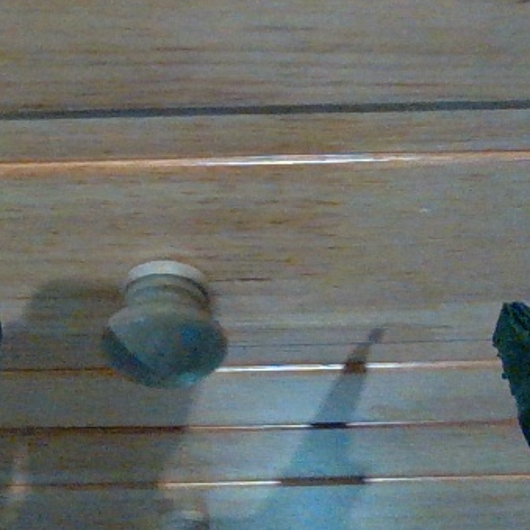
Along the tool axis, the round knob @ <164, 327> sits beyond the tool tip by 1.1 centimetres.
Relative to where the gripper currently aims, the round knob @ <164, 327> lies 1.4 centimetres left and 1.1 centimetres down.
